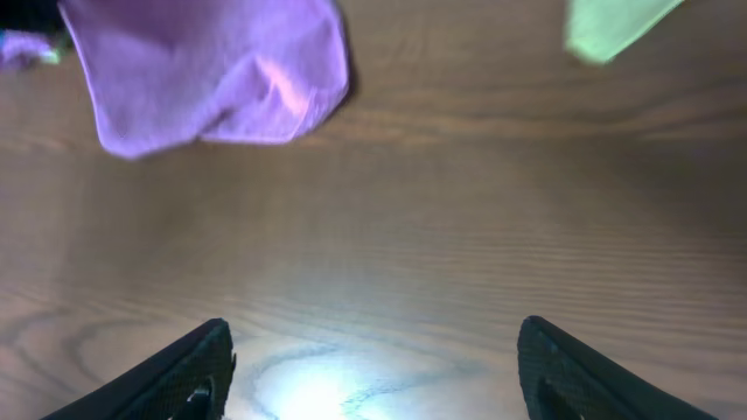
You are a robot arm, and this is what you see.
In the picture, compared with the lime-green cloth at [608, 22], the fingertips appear lower.
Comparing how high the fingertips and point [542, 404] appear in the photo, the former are higher.
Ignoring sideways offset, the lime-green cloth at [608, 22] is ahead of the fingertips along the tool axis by 263 millimetres.
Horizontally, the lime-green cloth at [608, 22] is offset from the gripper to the right.
